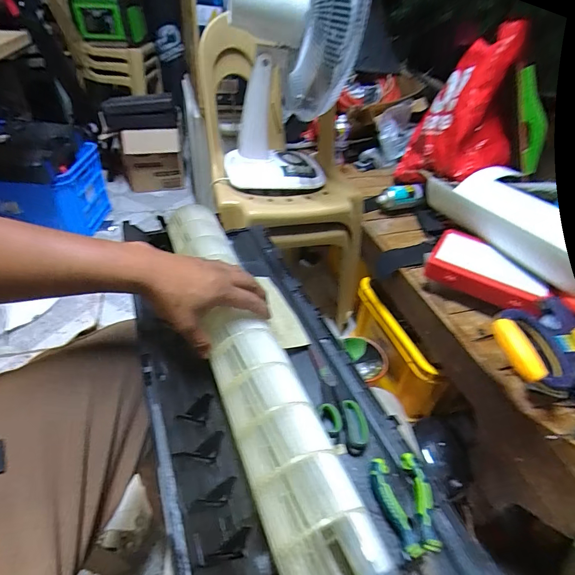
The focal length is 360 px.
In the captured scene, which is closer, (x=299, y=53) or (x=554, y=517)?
(x=554, y=517)

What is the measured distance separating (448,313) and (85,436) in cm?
67.5

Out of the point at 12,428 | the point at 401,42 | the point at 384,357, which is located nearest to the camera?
the point at 12,428

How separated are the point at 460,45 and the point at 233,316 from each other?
3.975 feet

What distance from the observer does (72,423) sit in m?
0.40

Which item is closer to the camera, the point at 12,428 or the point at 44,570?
the point at 44,570

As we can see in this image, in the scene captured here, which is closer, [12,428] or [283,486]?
[283,486]

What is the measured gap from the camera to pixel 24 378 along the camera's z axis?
41.4cm

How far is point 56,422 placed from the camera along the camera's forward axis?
391 millimetres

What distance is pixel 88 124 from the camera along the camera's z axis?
6.292 ft

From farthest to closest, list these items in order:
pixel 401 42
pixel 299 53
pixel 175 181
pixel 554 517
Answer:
pixel 175 181 > pixel 401 42 > pixel 299 53 > pixel 554 517

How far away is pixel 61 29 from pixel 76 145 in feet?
3.27

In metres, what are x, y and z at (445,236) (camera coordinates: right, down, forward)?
(0.358, -0.117, 0.827)

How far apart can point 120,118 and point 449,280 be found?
171.0 centimetres

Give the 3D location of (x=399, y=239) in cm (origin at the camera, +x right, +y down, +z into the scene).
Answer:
(30.0, -12.8, 97.8)

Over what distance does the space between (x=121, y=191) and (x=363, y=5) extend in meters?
1.65

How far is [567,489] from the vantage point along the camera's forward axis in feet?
1.74

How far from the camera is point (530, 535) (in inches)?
30.34

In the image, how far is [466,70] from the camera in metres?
0.90

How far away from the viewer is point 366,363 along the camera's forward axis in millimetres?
972

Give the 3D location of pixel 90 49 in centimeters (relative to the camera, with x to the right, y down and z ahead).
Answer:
(-102.6, -123.9, 189.3)

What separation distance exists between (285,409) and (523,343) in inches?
15.11

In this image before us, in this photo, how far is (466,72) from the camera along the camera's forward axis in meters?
0.89
